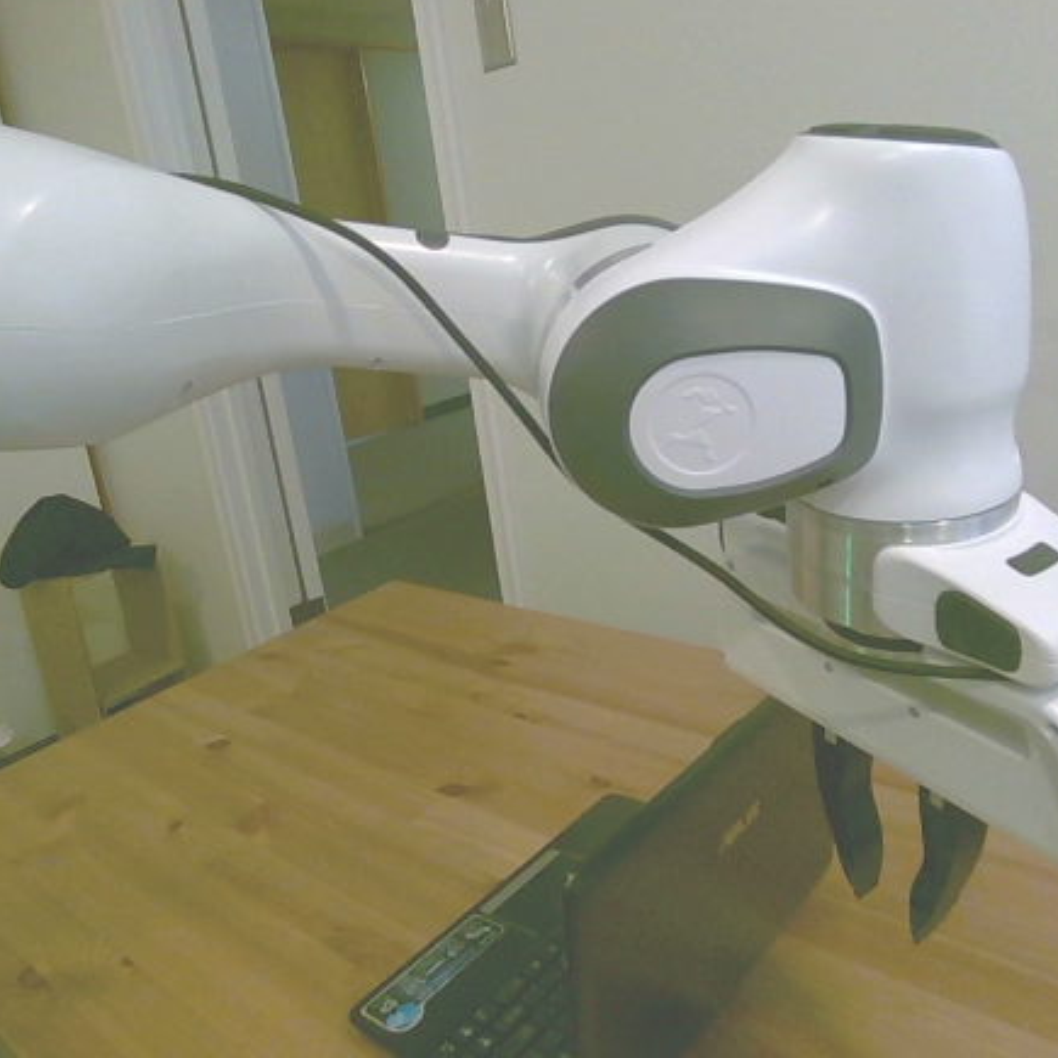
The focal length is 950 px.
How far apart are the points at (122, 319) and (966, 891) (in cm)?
40.7
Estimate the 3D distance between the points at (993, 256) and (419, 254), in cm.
21.8
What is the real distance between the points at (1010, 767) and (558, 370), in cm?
21.7
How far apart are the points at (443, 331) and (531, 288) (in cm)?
4.2
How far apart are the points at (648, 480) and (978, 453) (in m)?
0.119
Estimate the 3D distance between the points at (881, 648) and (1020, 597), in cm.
6.5
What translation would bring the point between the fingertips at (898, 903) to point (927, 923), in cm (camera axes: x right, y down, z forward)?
0.2, -0.5, -3.0
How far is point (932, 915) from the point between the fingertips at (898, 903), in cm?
3.5
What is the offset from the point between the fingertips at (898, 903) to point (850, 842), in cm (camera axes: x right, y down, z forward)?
-2.3, -2.8, 0.0
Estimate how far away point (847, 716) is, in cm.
40.9
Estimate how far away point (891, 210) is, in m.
0.298
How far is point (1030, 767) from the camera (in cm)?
33.6
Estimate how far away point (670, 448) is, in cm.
30.3
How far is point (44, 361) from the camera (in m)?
0.285
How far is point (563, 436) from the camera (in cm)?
31.5
